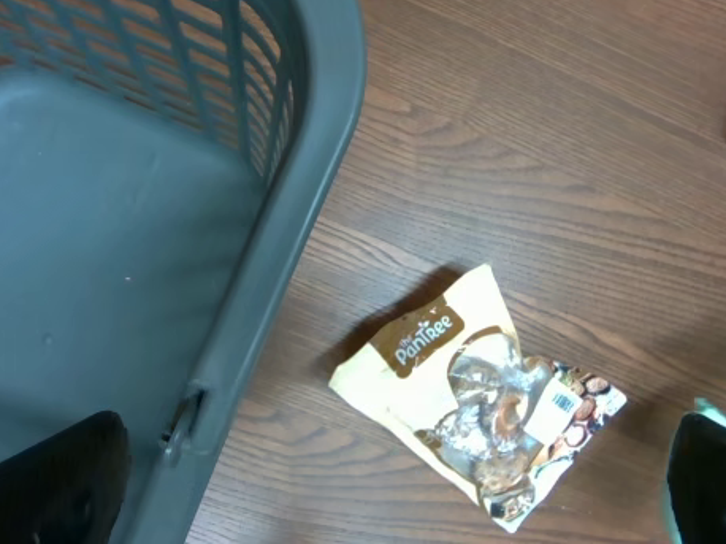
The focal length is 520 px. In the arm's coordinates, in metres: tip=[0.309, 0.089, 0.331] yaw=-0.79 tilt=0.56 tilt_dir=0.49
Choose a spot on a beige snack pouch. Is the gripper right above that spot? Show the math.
Beige snack pouch: at (493, 411)
Going straight down, the gripper lands at: (315, 331)
Gap right in the image ≈ 0.146 m
Gap up in the image ≈ -0.064 m
Image right, in the arm's axes = (cos(yaw), sin(yaw)) = (cos(-0.79), sin(-0.79)) = (0.704, -0.710)
Image up, in the arm's axes = (-sin(yaw), cos(yaw)) = (0.710, 0.704)
Move = gap right × image right + gap up × image up = 0.146 × (0.704, -0.710) + (-0.064) × (0.710, 0.704) = (0.057, -0.149) m
New position = tip + move = (0.309, 0.089) + (0.057, -0.149) = (0.366, -0.060) m
Length of the move = √(0.057² + (-0.149)²) = 0.160 m
Lined up (within 0.02 m)? 0.160 ≥ 0.02, so no
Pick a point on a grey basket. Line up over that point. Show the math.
Grey basket: at (121, 107)
Going straight down, the gripper lands at: (315, 331)
Gap right in the image ≈ -0.152 m
Gap up in the image ≈ 0.169 m
Image right, in the arm's axes = (cos(yaw), sin(yaw)) = (cos(-0.79), sin(-0.79)) = (0.704, -0.710)
Image up, in the arm's axes = (-sin(yaw), cos(yaw)) = (0.710, 0.704)
Move = gap right × image right + gap up × image up = -0.152 × (0.704, -0.710) + 0.169 × (0.710, 0.704) = (0.013, 0.227) m
New position = tip + move = (0.309, 0.089) + (0.013, 0.227) = (0.322, 0.316) m
Length of the move = √(0.013² + 0.227²) = 0.227 m
Lined up before the move (within 0.02 m)? 0.227 ≥ 0.02, so no
